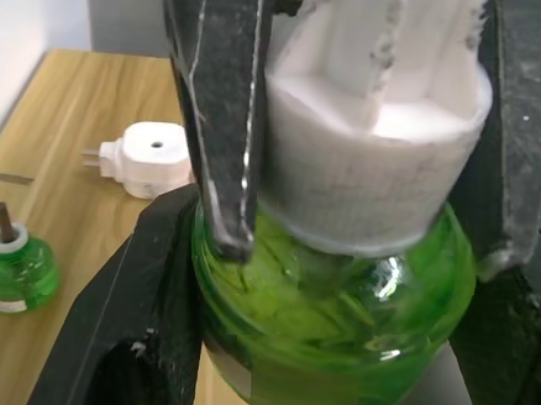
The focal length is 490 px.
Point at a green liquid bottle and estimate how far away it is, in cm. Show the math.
Pixel: (319, 336)
Opposite edges: (202, 319), (461, 316)
Size in the image = √((461 − 202)² + (319 − 316)²) = 259 px
Real size ≈ 3.5 cm
Distance from the camera = focal length × real size ÷ size in the image = 490 × 3.5 ÷ 259 = 6.6 cm
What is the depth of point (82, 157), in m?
0.425
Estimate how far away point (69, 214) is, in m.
0.371
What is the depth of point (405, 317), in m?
0.063
